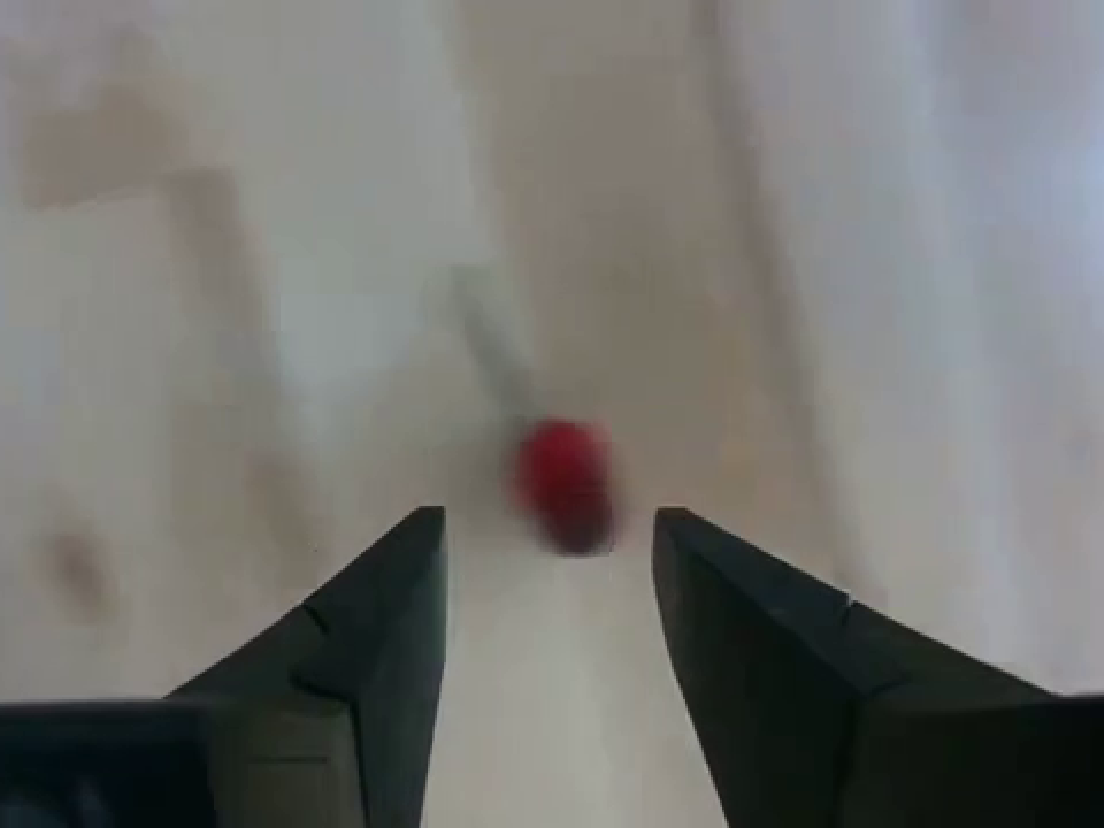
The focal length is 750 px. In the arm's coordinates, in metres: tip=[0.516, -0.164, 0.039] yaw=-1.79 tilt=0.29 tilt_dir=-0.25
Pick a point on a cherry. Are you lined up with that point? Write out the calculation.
Cherry: pixel (566, 481)
Spot straight below the gripper: (555, 498)
Offset right in the picture: about 0.002 m
Offset up in the picture: about 0.004 m
Picture right, in the arm's axes = (cos(yaw), sin(yaw)) = (cos(-1.79), sin(-1.79)) = (-0.217, -0.976)
Picture up, in the arm's axes = (-sin(yaw), cos(yaw)) = (0.976, -0.217)
Move = offset right * picture right + offset up * picture up = 0.002 * (-0.217, -0.976) + 0.004 * (0.976, -0.217) = (0.003, -0.003) m
New position = tip + move = (0.516, -0.164) + (0.003, -0.003) = (0.519, -0.167) m
Distance to move = sqrt(0.003^2 + (-0.003)^2) = 0.004 m
Lined up (within 0.02 m)? 0.004 < 0.02, so yes
